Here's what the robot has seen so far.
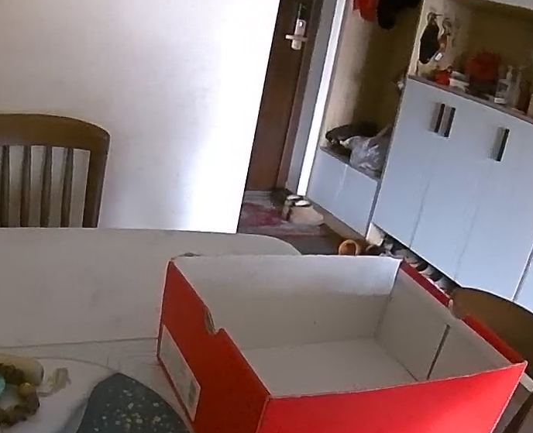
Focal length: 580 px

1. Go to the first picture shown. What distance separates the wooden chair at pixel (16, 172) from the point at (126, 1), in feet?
~1.7 ft
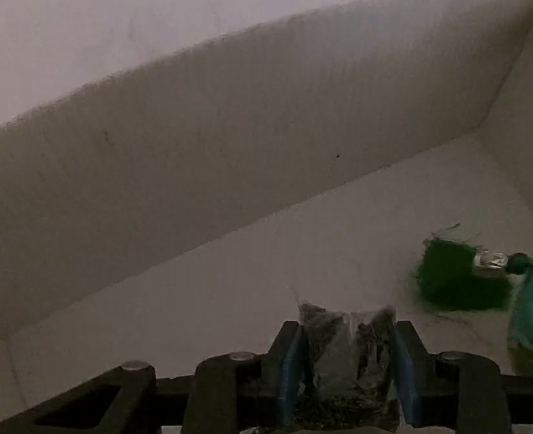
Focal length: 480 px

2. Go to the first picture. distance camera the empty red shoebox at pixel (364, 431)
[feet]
~1.3 ft
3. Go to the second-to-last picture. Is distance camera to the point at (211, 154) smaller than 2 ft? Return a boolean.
False
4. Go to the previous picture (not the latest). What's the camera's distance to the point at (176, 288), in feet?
~1.6 ft
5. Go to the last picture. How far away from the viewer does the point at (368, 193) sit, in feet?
~0.9 ft
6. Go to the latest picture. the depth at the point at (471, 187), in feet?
~0.9 ft
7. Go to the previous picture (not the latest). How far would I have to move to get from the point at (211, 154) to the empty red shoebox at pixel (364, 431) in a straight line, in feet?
~4.2 ft
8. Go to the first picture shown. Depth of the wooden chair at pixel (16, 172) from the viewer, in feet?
~4.4 ft
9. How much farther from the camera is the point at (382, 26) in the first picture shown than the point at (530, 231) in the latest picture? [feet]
9.6 ft
